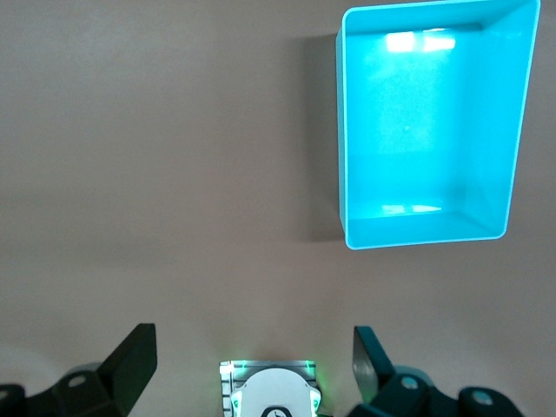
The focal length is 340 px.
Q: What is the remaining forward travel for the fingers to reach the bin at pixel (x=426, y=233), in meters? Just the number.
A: 0.361
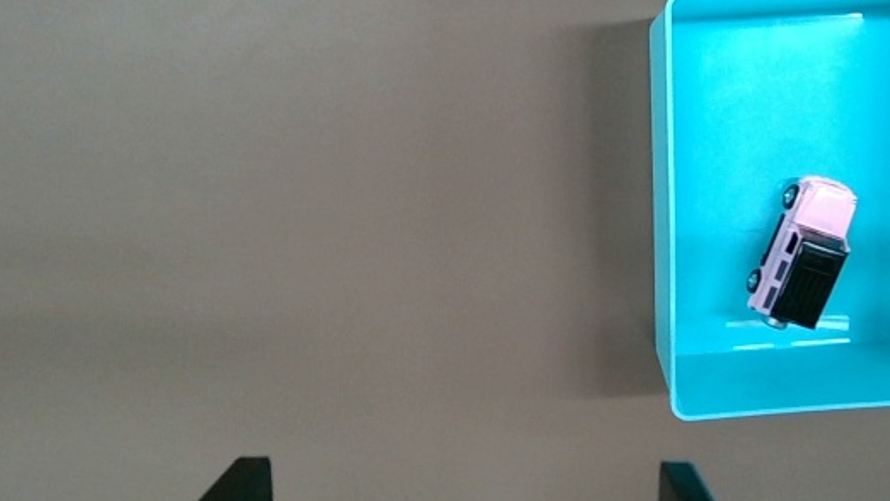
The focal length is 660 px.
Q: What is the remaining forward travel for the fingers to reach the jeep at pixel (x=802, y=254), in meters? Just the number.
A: 0.373
